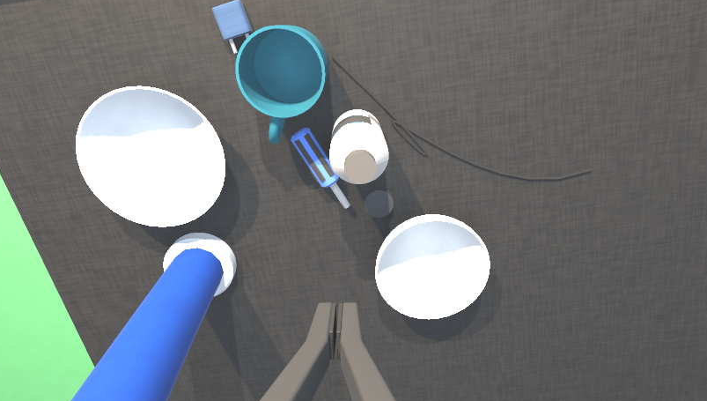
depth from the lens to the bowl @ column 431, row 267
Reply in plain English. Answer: The picture puts the bowl @ column 431, row 267 at a depth of 59.9 cm.
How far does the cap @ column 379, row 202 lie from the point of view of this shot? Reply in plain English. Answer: Measured from the camera, the cap @ column 379, row 202 is 55.3 cm away.
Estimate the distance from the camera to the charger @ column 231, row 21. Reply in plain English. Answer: The range from the camera to the charger @ column 231, row 21 is 47.3 cm.
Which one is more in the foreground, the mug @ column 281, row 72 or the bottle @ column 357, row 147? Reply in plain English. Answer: Between the mug @ column 281, row 72 and the bottle @ column 357, row 147, the one more in the foreground is the bottle.
